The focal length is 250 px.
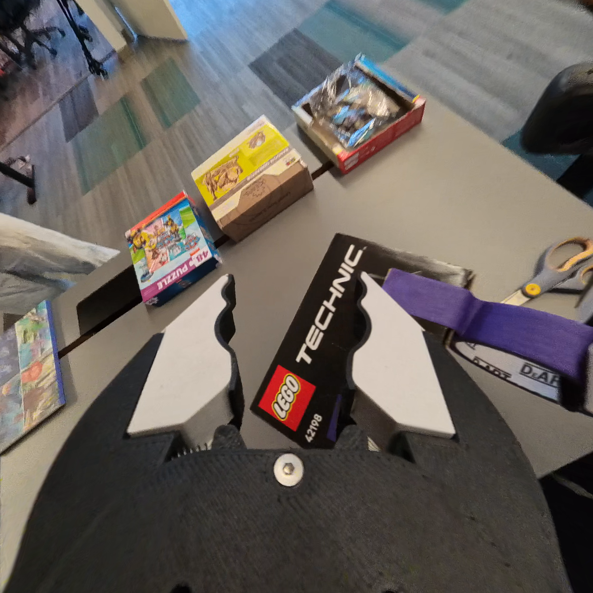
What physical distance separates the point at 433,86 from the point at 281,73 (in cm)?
109.1

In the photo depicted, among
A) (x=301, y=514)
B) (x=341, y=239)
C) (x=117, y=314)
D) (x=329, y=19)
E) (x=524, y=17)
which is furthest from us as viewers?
(x=329, y=19)

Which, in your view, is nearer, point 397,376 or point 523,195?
point 397,376

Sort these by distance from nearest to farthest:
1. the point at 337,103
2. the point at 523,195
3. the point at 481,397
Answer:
the point at 481,397
the point at 523,195
the point at 337,103

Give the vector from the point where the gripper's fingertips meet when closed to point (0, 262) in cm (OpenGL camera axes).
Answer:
(-95.7, 9.5, -65.2)

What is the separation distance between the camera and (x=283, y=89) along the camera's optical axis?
1780mm

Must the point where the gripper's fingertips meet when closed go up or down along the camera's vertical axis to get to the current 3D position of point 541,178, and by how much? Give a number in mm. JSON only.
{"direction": "up", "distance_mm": 173}

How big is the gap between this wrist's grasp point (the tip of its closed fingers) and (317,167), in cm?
46.9

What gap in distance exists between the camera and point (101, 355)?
0.57 m

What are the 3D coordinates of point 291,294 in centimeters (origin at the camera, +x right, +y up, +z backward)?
(-1.0, 0.4, -47.0)

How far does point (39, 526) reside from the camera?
0.05 metres

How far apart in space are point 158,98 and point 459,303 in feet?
10.11

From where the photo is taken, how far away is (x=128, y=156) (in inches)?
84.31

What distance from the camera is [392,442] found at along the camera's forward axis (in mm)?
64

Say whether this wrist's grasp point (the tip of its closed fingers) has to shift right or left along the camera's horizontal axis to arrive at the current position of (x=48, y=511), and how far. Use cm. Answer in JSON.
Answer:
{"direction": "left", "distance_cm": 4.7}

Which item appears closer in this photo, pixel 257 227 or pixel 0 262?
pixel 257 227

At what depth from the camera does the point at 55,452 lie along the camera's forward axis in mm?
527

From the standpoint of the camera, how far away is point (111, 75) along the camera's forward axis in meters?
2.68

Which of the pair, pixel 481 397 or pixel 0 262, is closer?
pixel 481 397

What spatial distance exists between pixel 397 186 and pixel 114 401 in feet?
1.72

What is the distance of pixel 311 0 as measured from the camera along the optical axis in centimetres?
198.4

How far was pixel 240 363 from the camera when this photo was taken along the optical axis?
46.0 centimetres

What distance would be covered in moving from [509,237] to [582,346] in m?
0.35

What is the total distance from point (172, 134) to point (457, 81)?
201.3 cm

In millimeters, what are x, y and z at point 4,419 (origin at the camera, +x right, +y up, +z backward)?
(-686, -288, -584)

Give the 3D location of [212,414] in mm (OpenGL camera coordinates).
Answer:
(-23, -32, -68)
